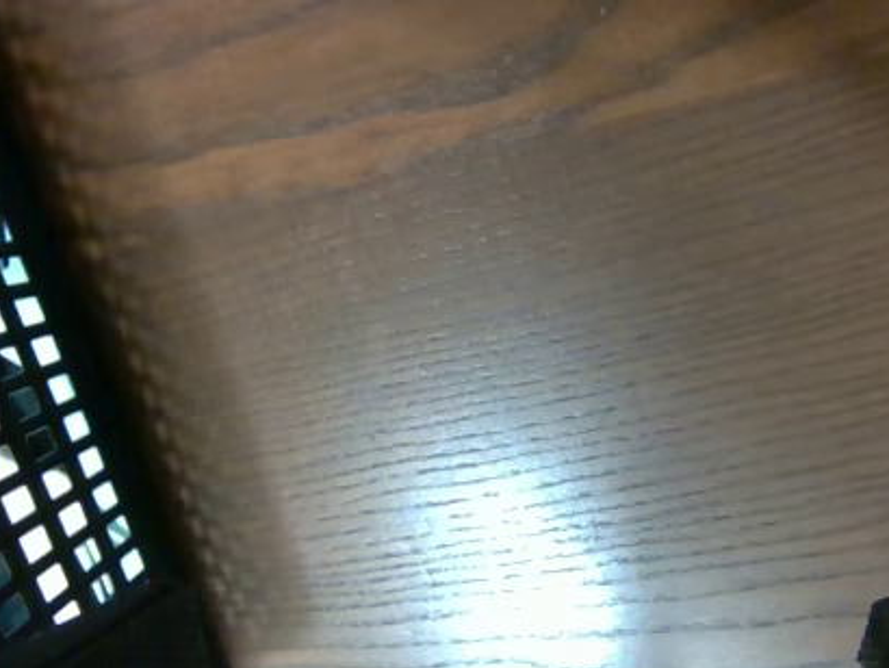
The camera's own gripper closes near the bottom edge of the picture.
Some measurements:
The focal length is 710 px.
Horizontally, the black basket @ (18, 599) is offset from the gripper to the left.
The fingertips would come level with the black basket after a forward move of 7 centimetres.
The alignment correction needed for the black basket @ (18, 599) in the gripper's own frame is 14 centimetres left and 6 centimetres down.
